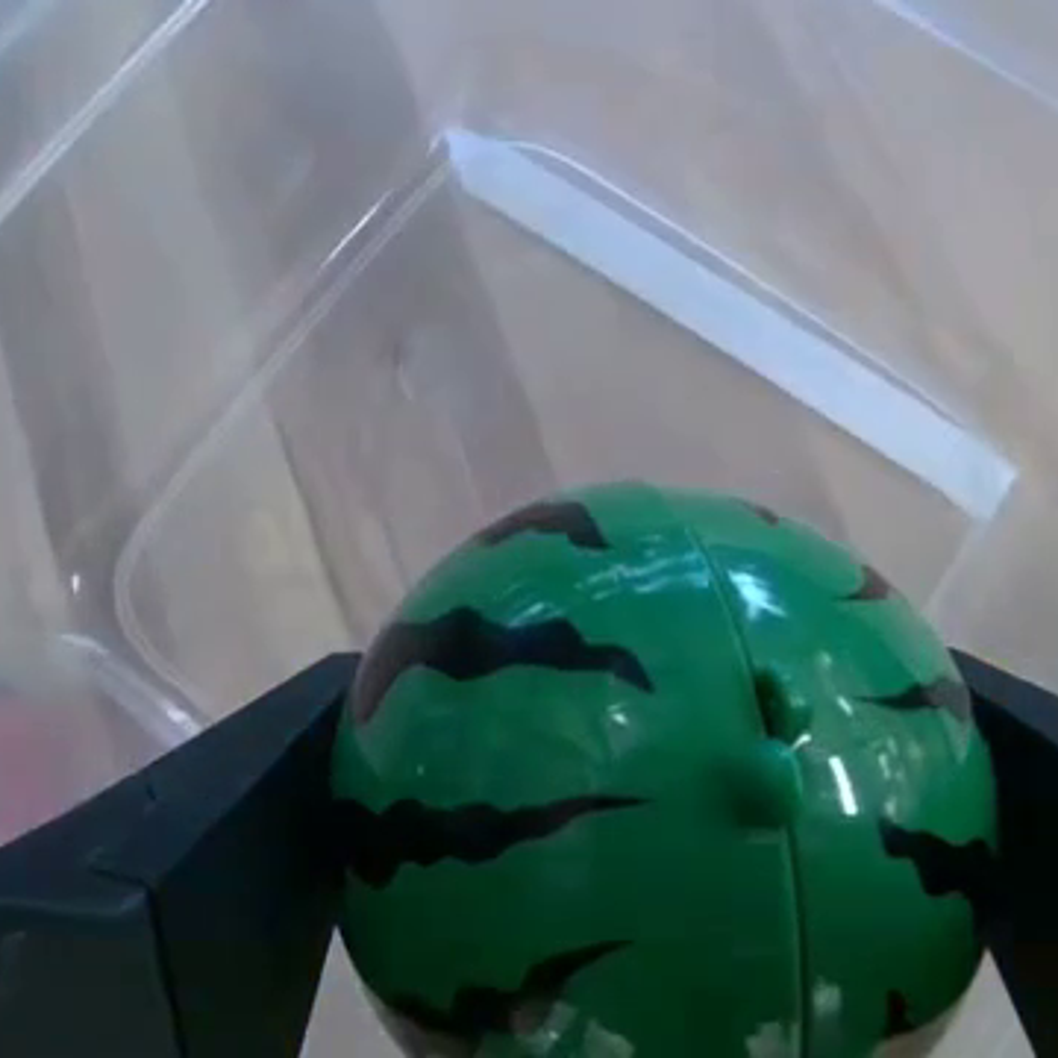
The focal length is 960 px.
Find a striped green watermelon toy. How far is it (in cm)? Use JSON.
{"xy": [665, 780], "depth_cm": 6.8}
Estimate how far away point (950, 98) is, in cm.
18.6
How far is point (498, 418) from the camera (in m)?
0.171
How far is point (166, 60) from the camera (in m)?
0.185
